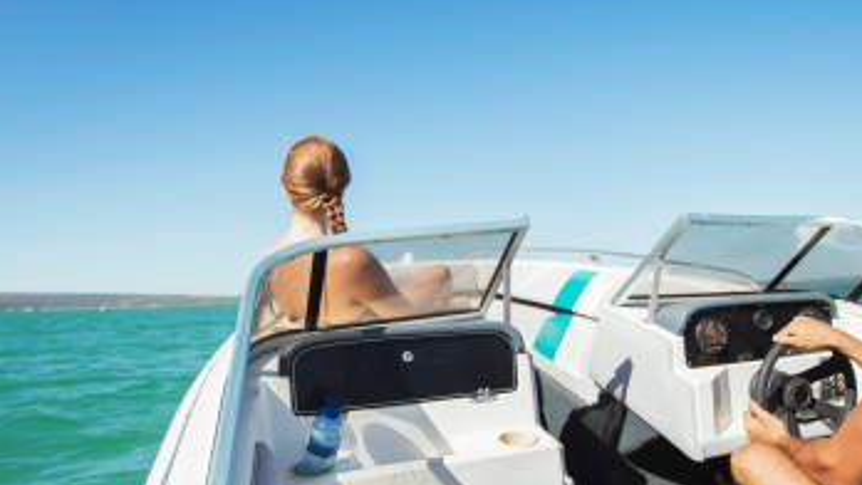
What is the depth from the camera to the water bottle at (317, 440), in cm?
213.9
